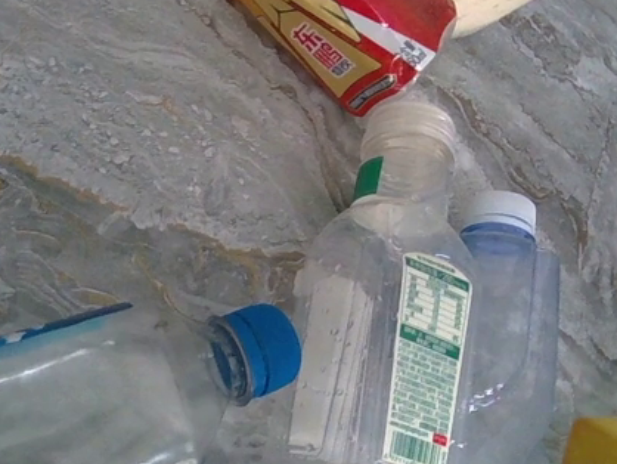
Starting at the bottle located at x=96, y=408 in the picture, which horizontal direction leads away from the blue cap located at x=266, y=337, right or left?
Left.
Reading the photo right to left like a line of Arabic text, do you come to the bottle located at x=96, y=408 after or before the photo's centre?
After.
